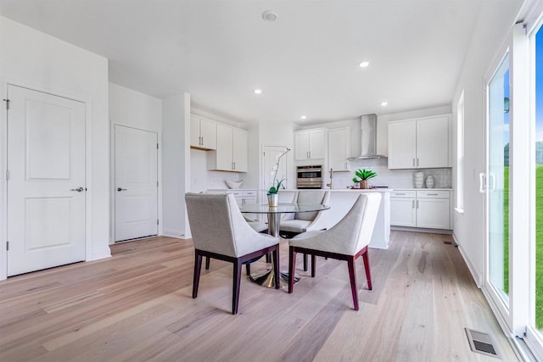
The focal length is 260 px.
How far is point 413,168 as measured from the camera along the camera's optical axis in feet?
17.2

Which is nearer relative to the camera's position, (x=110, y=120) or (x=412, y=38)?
(x=412, y=38)

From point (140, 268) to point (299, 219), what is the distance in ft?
6.18

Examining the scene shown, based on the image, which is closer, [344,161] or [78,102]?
[78,102]

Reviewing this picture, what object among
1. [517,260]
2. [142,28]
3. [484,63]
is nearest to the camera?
[517,260]

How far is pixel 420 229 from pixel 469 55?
3.26m

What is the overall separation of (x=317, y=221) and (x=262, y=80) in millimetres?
2377

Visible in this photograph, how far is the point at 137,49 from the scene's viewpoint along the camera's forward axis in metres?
3.04

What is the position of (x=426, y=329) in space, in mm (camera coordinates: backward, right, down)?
(-1617, 976, 936)

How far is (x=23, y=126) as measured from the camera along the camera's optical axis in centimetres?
264

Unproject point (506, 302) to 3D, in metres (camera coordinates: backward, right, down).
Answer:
(-1.71, 1.57, 0.81)

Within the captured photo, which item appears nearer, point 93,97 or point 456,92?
point 93,97

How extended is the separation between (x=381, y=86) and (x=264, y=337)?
4074 millimetres

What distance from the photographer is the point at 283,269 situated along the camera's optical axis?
279cm

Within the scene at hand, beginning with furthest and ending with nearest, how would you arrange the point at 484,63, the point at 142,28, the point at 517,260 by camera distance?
the point at 142,28, the point at 484,63, the point at 517,260

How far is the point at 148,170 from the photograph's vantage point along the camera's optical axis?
14.9 ft

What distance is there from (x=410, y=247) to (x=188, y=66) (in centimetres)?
408

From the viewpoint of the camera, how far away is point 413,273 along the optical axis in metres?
2.66

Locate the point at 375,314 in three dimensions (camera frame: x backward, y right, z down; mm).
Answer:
(-1803, 730, 942)

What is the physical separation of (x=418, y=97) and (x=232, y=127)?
3.80 m

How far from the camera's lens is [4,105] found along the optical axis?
253cm

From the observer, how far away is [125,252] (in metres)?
3.53

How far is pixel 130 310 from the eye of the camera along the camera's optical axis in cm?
188
